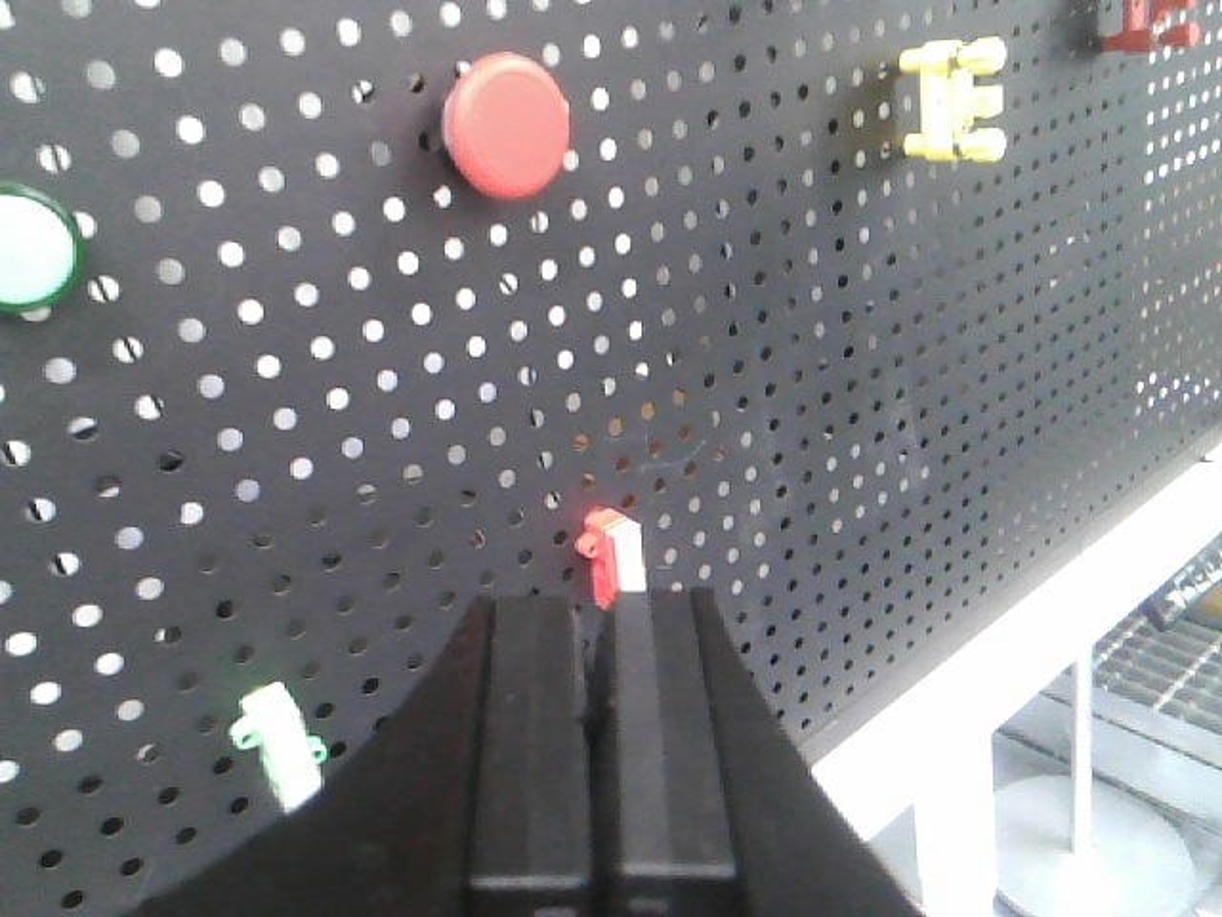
Prompt: What gripper opening do I need for the red button?
Response: 1.5 inches.

Prompt: Please report the distance between the lens and the red button.
Response: 10.2 inches.

Prompt: How far back from the lens is the red toggle switch?
Response: 12.9 inches.

Prompt: Measure the red button to the red toggle switch, straight line.
Response: 5.9 inches.

